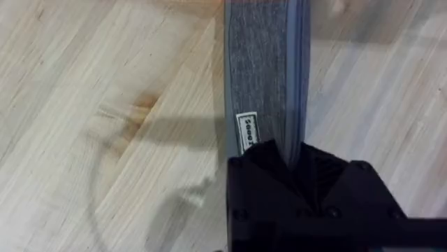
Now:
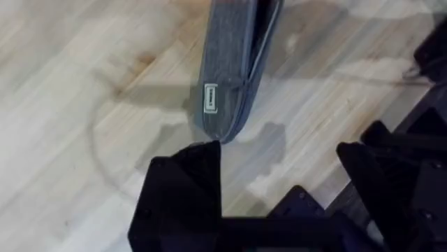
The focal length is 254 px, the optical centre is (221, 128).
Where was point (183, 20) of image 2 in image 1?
[185, 39]
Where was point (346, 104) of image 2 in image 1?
[438, 95]
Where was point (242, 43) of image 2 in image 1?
[277, 40]
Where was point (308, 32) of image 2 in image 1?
[356, 12]
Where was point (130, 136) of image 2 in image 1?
[146, 210]
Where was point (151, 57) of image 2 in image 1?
[152, 98]
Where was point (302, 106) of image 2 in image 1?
[375, 112]
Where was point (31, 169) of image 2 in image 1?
out of view
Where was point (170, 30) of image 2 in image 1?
[171, 56]
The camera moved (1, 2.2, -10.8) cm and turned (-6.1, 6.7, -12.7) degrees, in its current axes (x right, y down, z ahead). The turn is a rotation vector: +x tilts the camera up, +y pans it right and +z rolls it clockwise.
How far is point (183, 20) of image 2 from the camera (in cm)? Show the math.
In image 1: (185, 39)
Lens distortion: small
Corrected for the turn = (185, 39) rotated by (6.1, -6.7, 12.7) degrees = (177, -4)
Disparity in y = -4 - 20 = -24 px
Pixels from centre = -4 - 128 = -132 px
Depth = (focal length * move down - pixels from centre * move ahead) / disparity = (254 * 2.2 - (-132) * (-10.8)) / (-24) = (558.8 - 1425.6) / (-24) = -866.8 / (-24) = 36.1 cm
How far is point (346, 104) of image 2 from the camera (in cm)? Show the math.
In image 1: (438, 95)
Lens distortion: small
Corrected for the turn = (438, 95) rotated by (6.1, -6.7, 12.7) degrees = (397, 113)
Disparity in x = 397 - 346 = 51 px
Pixels from centre = 397 - 221 = 176 px
Depth = (focal length * move right - pixels from centre * move ahead) / disparity = (254 * 1 - 176 * (-10.8)) / 51 = (254 - (-1900.8)) / 51 = 2154.8 / 51 = 42.3 cm
